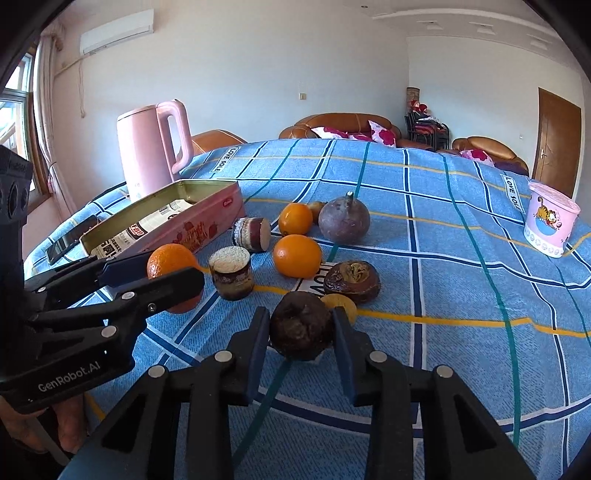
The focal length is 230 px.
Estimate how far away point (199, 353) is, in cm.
12.6
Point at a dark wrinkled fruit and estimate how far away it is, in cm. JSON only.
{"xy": [302, 325], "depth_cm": 10.6}
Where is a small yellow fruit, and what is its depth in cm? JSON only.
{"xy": [341, 299], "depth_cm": 13.9}
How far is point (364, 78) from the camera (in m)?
2.589
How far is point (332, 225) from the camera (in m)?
0.202
